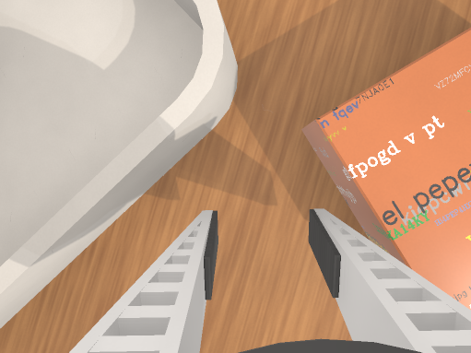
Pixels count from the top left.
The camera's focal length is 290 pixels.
In the gripper's camera frame, the direction toward the box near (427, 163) is up.
In the gripper's camera frame, the direction toward point (135, 256) is down.
In the gripper's camera frame, the direction toward point (54, 140) is up.
The side-to-side move that centers the gripper on the box is 5.6 cm right.
Relative to the end effector, point (135, 256) falls on the left.
